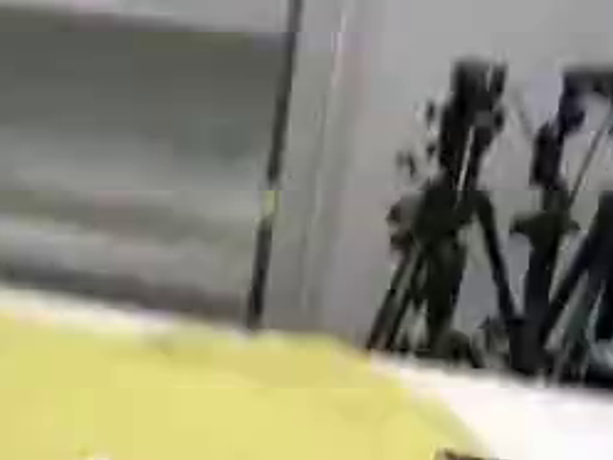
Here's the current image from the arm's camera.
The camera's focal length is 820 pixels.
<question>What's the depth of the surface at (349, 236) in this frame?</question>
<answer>1.678 m</answer>
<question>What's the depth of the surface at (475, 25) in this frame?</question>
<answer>1.610 m</answer>
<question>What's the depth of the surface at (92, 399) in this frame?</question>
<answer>0.418 m</answer>
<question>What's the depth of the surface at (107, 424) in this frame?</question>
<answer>0.394 m</answer>
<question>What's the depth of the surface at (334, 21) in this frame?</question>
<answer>1.016 m</answer>
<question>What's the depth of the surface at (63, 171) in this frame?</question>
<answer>1.265 m</answer>
